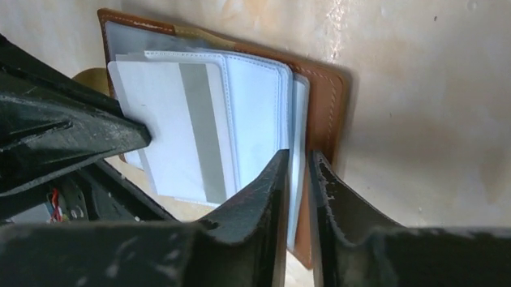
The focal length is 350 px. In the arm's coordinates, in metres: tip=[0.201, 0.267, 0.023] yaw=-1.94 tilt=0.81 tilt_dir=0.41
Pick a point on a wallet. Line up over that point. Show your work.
Wallet: at (326, 79)
Where the gripper would land: (305, 152)
Offset right in the image ≈ 0.009 m
Offset up in the image ≈ 0.033 m
Image right, in the arm's axes = (cos(yaw), sin(yaw)) = (cos(-1.94), sin(-1.94)) = (-0.361, -0.933)
Image up, in the arm's axes = (-sin(yaw), cos(yaw)) = (0.933, -0.361)
Move = offset right × image right + offset up × image up = 0.009 × (-0.361, -0.933) + 0.033 × (0.933, -0.361) = (0.028, -0.020) m
Target = tip + move = (0.201, 0.267) + (0.028, -0.020) = (0.229, 0.247) m
Length of the move = √(0.028² + (-0.020)²) = 0.034 m
Already lined up (within 0.02 m)? 0.034 ≥ 0.02, so no
